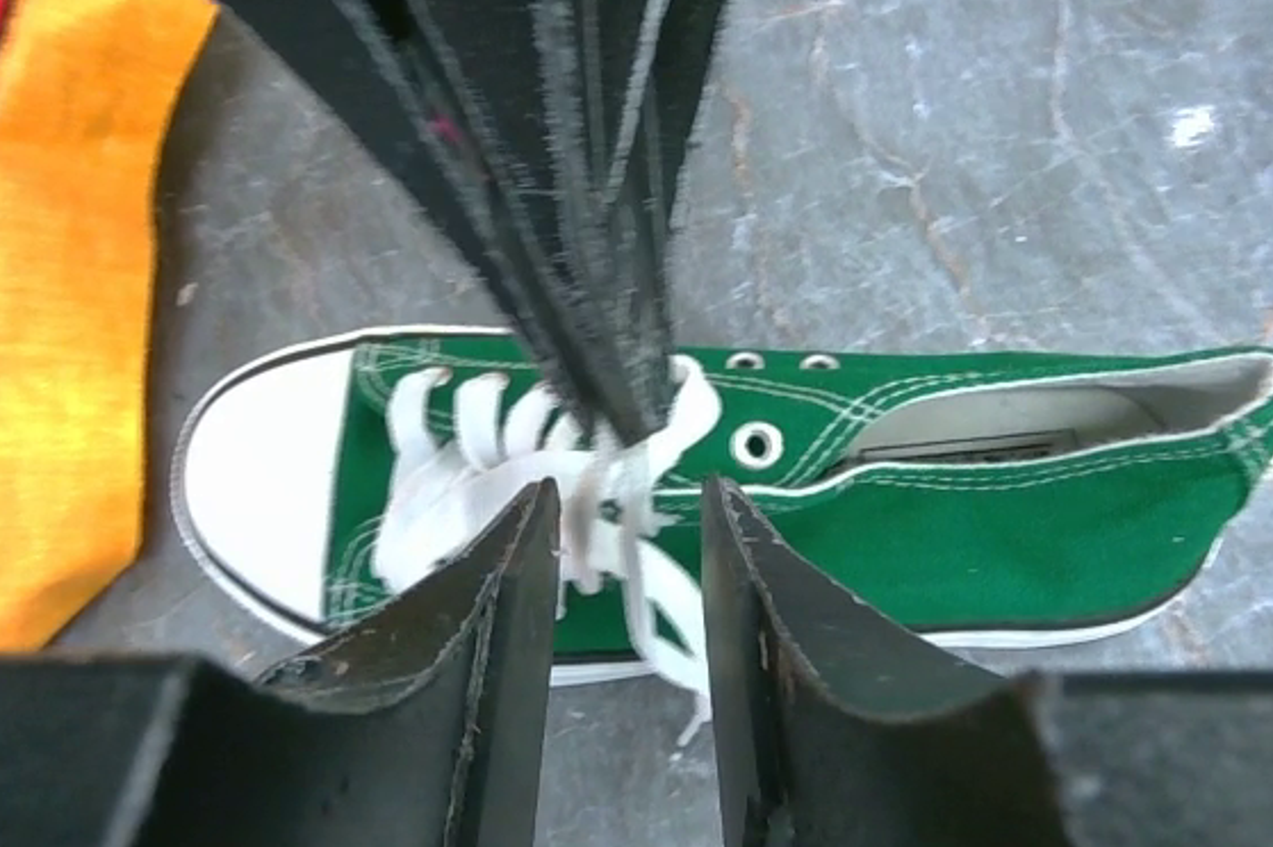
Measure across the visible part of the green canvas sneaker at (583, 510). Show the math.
Real size ≈ 24.5 cm
Edges: (173, 500), (1220, 527)
Size in the image = √((1220 − 173)² + (527 − 500)²) = 1047 px
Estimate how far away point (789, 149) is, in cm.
27.1
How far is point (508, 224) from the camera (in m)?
0.113
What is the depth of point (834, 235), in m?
0.260
